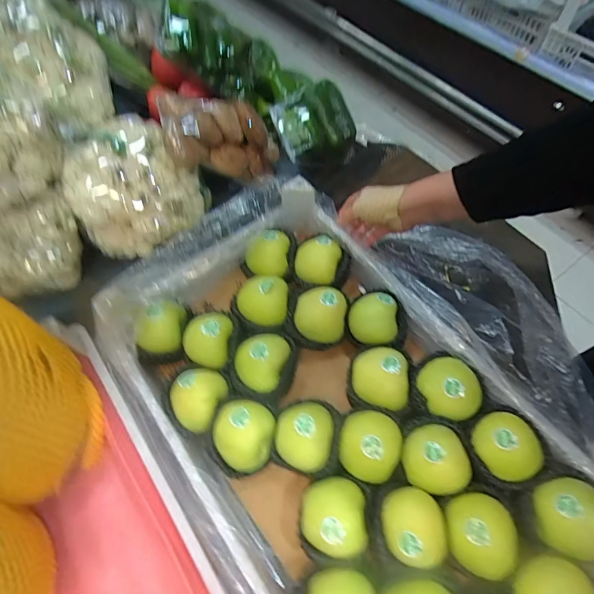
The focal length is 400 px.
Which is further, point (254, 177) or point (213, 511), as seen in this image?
point (254, 177)

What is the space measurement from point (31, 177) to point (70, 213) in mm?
62

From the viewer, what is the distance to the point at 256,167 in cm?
58.8

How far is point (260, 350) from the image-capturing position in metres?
0.537

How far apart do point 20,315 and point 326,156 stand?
544 mm

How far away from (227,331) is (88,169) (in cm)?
28.5

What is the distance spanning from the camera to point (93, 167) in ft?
1.723

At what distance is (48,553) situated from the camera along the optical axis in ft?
1.517

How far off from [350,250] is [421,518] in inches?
14.68

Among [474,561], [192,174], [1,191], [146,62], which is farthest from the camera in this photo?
[146,62]

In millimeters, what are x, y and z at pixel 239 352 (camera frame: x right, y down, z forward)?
(-81, 77, 551)

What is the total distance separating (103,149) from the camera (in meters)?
0.513

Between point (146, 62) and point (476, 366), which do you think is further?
point (146, 62)

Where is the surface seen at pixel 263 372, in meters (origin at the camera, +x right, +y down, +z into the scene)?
(-0.045, 0.102, 0.538)

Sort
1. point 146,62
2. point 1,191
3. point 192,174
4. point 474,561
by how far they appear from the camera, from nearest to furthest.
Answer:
point 474,561 < point 1,191 < point 192,174 < point 146,62

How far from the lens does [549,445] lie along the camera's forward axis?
1.585ft

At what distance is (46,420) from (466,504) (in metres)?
0.500

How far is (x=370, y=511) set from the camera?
1.561ft

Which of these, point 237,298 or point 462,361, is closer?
point 462,361

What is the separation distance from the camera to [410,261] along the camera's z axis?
0.628 meters

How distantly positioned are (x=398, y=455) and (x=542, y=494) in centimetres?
17.4

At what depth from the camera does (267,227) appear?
66.2 centimetres

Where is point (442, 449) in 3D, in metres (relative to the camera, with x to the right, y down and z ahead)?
(0.171, 0.179, 0.464)
